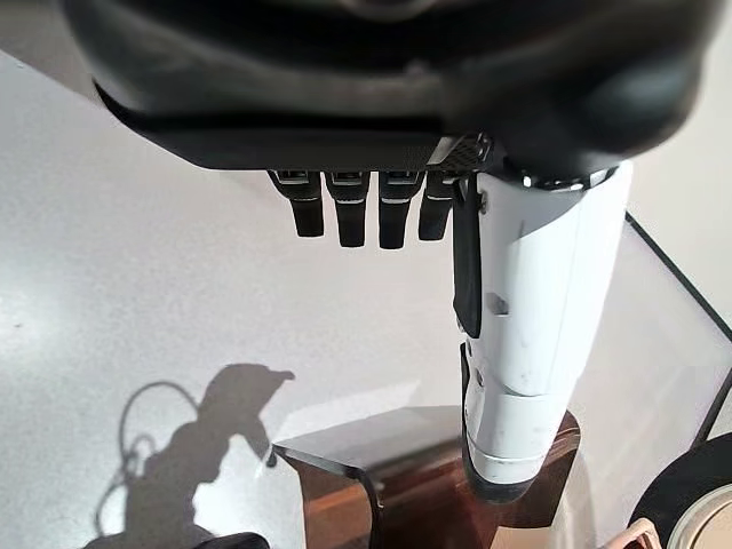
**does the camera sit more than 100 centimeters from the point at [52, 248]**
No

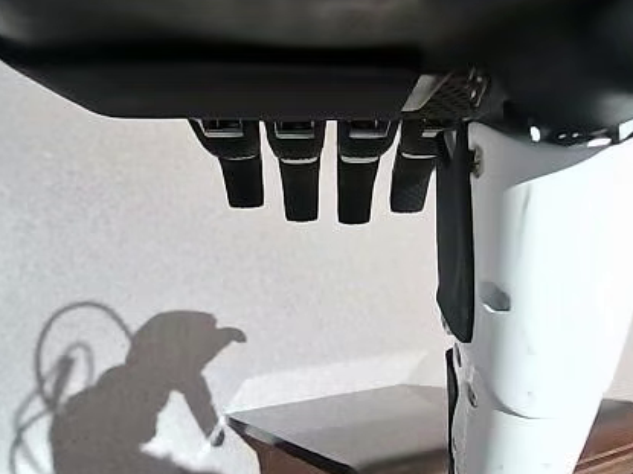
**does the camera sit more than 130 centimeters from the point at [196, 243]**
No

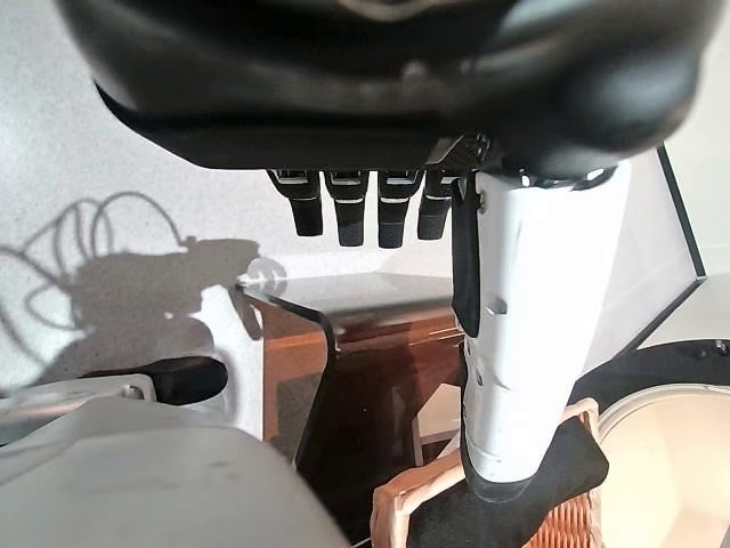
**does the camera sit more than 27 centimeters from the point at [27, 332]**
Yes

